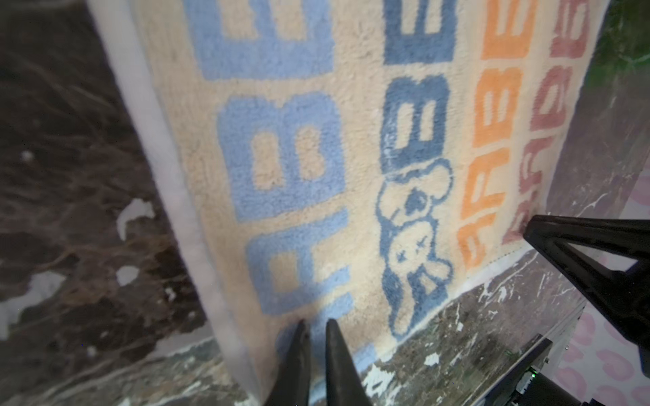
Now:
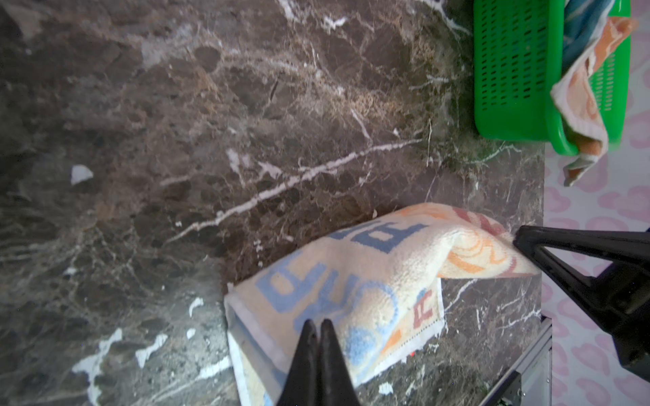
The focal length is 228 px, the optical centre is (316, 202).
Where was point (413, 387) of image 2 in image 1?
[459, 356]
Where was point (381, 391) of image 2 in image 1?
[426, 362]
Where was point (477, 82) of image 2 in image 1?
out of view
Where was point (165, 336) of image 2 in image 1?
[56, 277]
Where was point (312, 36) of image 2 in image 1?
out of view
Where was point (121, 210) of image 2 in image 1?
out of view
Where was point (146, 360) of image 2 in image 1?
[12, 324]
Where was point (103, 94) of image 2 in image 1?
out of view
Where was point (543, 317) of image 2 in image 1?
hidden
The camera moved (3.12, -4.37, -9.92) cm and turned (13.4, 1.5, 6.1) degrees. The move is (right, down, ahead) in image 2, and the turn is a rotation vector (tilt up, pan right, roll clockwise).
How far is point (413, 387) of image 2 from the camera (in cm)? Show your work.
Match in image 1: (459, 356)
Lens distortion: small, but non-square pixels can throw off triangulation
Estimated depth ≈ 29.7 cm
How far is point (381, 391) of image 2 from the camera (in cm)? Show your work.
Match in image 1: (426, 362)
Lens distortion: small, but non-square pixels can throw off triangulation
Estimated depth ≈ 26.5 cm
